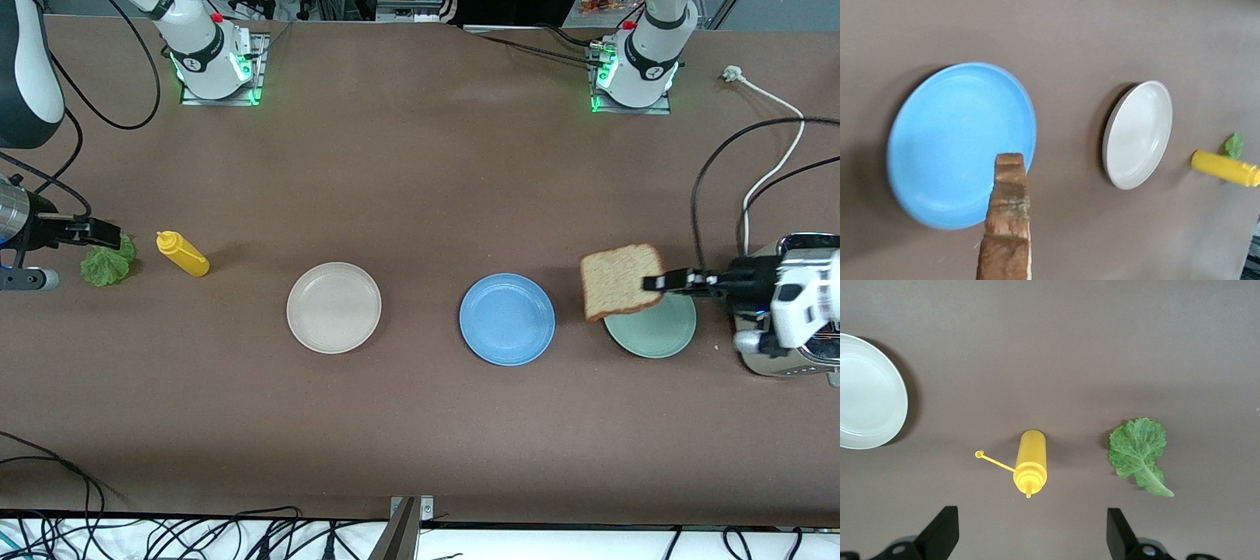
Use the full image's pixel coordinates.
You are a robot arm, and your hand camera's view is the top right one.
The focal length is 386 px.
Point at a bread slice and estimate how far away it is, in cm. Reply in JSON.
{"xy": [1006, 247], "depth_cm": 12.3}
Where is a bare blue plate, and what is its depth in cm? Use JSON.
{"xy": [952, 138], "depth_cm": 45.4}
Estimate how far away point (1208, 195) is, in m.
1.10
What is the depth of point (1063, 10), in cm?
52.1
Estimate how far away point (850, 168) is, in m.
0.39
